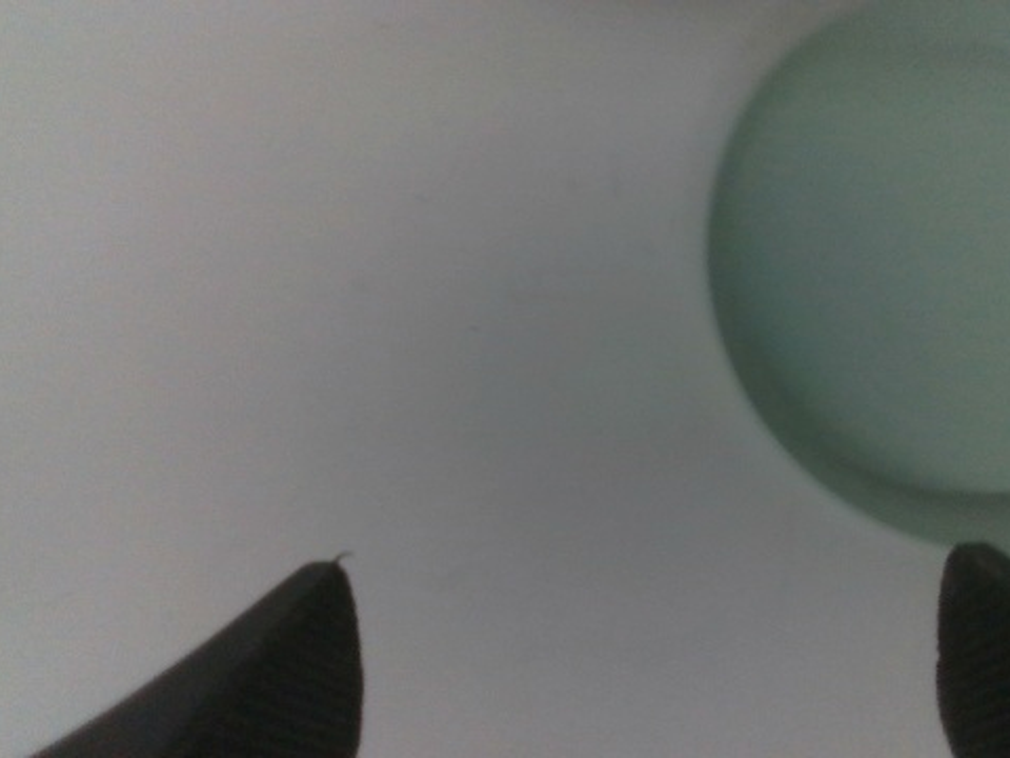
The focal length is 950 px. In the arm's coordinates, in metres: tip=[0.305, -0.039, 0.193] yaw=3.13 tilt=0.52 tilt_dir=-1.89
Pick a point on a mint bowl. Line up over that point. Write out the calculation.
Mint bowl: pixel (985, 266)
Going straight down, the gripper lands at: (543, 558)
Offset right in the picture ≈ 0.142 m
Offset up in the picture ≈ 0.087 m
Picture right, in the arm's axes = (cos(yaw), sin(yaw)) = (cos(3.13), sin(3.13)) = (-1.000, 0.012)
Picture up, in the arm's axes = (-sin(yaw), cos(yaw)) = (-0.012, -1.000)
Move = offset right × picture right + offset up × picture up = 0.142 × (-1.000, 0.012) + 0.087 × (-0.012, -1.000) = (-0.143, -0.085) m
New position = tip + move = (0.305, -0.039) + (-0.143, -0.085) = (0.162, -0.124) m
Distance to move = √((-0.143)² + (-0.085)²) = 0.166 m
Lined up to begin with (within 0.02 m)? 0.166 ≥ 0.02, so no
